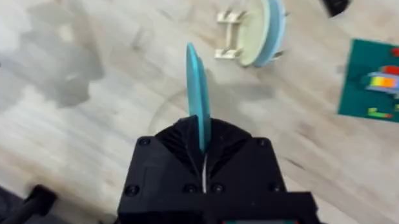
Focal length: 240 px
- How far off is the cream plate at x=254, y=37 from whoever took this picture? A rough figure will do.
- 41 centimeters or so.
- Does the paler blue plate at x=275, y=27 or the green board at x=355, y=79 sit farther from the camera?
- Farther: the green board
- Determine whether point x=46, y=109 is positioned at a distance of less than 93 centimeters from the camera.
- yep
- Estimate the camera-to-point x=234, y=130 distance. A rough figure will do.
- Around 16 centimeters.
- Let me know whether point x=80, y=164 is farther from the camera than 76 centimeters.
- nope
